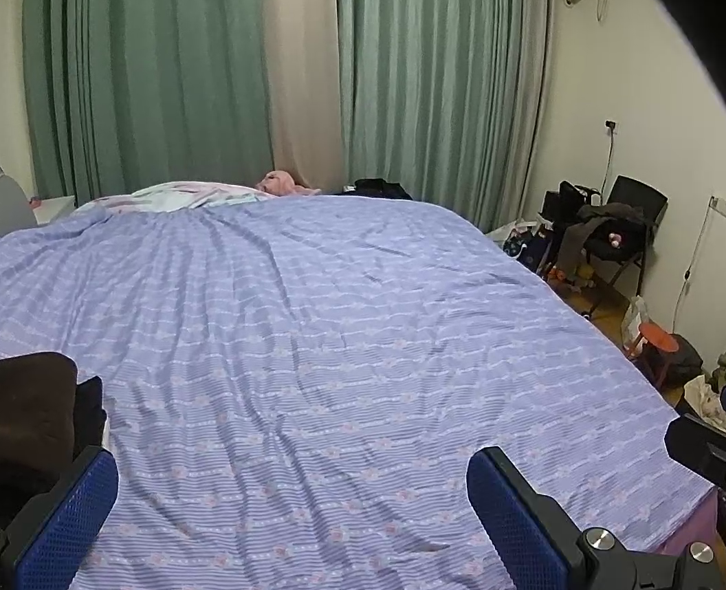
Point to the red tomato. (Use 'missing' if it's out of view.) missing
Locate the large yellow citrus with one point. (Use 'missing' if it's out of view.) missing
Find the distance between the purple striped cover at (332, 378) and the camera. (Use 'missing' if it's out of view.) Approx. 0.78 m
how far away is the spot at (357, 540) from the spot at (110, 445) Approx. 0.42 m
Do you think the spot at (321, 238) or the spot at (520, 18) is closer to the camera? The spot at (321, 238)
